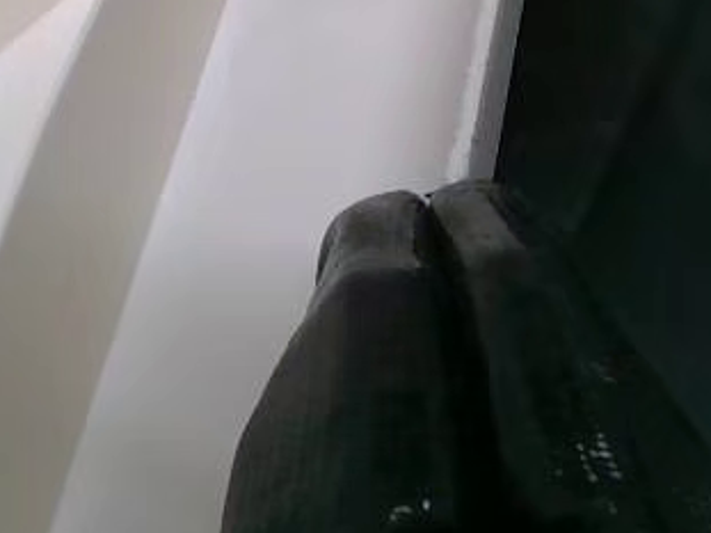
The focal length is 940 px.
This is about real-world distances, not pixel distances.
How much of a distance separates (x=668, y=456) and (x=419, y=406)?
1.6 cm

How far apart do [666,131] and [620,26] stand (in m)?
0.03

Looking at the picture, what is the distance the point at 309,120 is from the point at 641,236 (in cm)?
7.1

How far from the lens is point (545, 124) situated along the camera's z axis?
0.19 m

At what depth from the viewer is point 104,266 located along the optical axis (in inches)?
6.09

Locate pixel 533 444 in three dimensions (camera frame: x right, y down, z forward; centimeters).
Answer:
(1.1, 1.1, 6.1)

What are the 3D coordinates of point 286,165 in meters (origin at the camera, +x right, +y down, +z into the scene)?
(-0.013, -0.018, 0.167)

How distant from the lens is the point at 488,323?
0.220 feet

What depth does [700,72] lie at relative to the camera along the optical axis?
0.651 feet

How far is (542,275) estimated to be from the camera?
70 mm

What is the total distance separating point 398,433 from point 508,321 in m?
0.01

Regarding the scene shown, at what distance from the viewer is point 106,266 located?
0.510ft

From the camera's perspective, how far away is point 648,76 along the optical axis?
0.652 feet

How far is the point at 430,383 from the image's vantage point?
0.06 meters

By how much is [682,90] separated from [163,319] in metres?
0.12

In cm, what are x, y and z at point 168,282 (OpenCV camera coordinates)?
(-3.2, 0.3, 16.1)

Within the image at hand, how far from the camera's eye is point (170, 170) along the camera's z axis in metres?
0.17

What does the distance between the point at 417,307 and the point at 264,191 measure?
10.1cm
